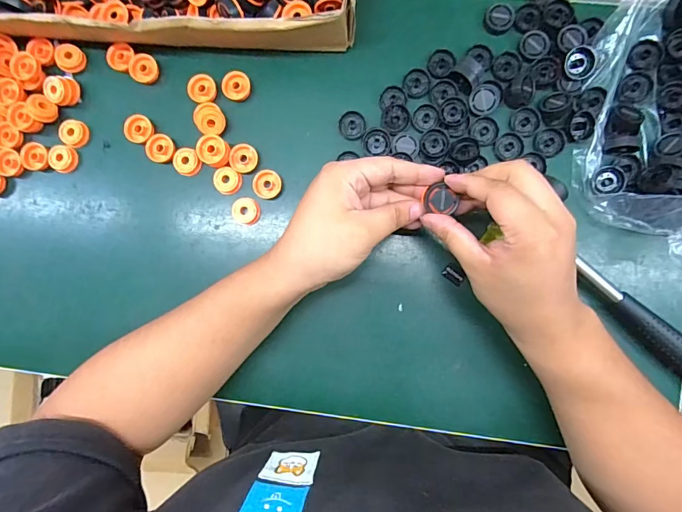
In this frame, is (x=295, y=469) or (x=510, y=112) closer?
(x=295, y=469)

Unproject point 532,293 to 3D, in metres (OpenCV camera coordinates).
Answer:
(0.127, 0.025, 0.278)

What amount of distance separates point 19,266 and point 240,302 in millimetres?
257

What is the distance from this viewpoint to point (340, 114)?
38.8 cm

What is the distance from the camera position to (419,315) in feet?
1.249

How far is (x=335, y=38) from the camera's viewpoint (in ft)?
1.175

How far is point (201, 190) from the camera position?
39.4 centimetres

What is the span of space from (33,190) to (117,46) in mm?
160

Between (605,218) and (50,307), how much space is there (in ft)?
1.689

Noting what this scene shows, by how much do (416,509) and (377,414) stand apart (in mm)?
123

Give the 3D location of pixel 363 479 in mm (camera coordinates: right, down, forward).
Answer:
(15, 149, 280)

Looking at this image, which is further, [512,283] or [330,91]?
[330,91]

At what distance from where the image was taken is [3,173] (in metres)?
0.402

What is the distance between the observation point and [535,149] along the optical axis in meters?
0.376

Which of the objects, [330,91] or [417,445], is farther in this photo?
[330,91]

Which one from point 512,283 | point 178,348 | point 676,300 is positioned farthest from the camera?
point 676,300

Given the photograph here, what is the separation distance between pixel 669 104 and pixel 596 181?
0.089 meters

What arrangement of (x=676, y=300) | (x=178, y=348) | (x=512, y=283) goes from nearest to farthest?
(x=512, y=283) < (x=178, y=348) < (x=676, y=300)

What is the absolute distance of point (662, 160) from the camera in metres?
0.356

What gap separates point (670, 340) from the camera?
1.130 feet

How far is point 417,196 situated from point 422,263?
0.077 meters

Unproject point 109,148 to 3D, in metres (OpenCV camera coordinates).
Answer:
(-0.221, -0.103, 0.402)

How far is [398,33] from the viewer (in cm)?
39.2
